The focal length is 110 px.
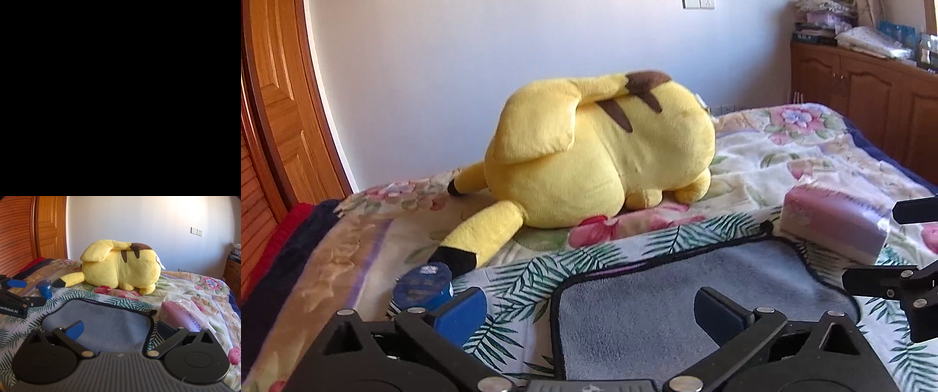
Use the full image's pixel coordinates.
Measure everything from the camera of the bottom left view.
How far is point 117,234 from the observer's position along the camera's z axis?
1.339 m

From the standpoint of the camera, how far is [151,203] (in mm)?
998

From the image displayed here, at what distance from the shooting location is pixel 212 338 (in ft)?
0.197

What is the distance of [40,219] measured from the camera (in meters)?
0.898

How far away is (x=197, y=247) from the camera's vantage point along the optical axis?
1.089 metres

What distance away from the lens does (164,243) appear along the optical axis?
1227mm

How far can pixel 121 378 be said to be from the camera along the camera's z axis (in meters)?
0.039

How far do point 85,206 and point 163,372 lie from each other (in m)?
1.849

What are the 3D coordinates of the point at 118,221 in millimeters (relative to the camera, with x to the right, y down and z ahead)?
(-38, -963, 1237)

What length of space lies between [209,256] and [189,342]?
1602 millimetres

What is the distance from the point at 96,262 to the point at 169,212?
1.232 meters

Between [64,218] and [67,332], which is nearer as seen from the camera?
[67,332]

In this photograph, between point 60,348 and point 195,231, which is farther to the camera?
point 195,231

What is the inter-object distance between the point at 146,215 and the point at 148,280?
114.7cm

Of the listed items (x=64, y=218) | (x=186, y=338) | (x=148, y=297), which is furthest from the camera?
(x=64, y=218)

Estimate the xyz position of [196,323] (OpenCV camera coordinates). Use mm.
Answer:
(187, 71, 223)

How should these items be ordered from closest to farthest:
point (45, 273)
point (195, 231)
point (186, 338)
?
point (186, 338) < point (45, 273) < point (195, 231)

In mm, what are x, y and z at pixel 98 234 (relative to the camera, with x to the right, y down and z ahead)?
(-330, -867, 1393)

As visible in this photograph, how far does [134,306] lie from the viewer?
0.377 metres

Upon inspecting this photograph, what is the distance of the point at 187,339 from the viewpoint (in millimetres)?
75

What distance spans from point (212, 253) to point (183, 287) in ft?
3.664

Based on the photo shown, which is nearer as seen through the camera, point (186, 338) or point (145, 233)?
point (186, 338)

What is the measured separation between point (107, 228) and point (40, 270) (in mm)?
1098
